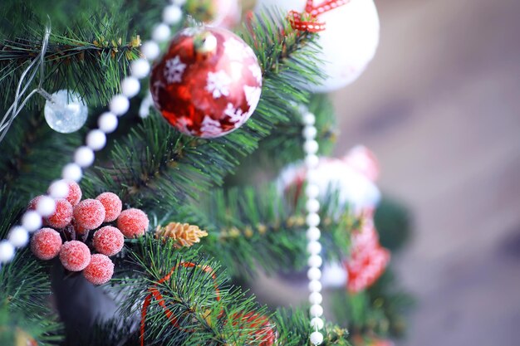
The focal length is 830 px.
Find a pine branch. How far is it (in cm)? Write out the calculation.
Pixel: (205, 161)
Endpoints: (92, 194), (315, 51)
Span in the image = √((315 − 92)² + (194 − 51)²) = 265 px
True span ≈ 15.6 cm
Distance = focal length × true span ÷ span in the image = 830 × 15.6 ÷ 265 = 48.9 cm
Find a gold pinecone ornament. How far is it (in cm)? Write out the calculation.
Pixel: (180, 234)
Endpoints: (155, 231), (207, 236)
Span in the image = √((207 − 155)² + (236 − 231)²) = 52 px
True span ≈ 2.9 cm
Distance = focal length × true span ÷ span in the image = 830 × 2.9 ÷ 52 = 46.3 cm
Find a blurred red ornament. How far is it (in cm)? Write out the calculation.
Pixel: (207, 82)
Endpoints: (179, 129), (236, 35)
Span in the image = √((236 − 179)² + (129 − 35)²) = 110 px
True span ≈ 5.7 cm
Distance = focal length × true span ÷ span in the image = 830 × 5.7 ÷ 110 = 43.0 cm
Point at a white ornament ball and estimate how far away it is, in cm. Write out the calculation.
Pixel: (66, 112)
Endpoints: (46, 100), (84, 123)
Span in the image = √((84 − 46)² + (123 − 100)²) = 44 px
True span ≈ 2.6 cm
Distance = focal length × true span ÷ span in the image = 830 × 2.6 ÷ 44 = 49.0 cm
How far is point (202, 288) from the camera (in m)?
0.449
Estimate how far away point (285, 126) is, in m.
0.580
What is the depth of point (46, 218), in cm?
43.9
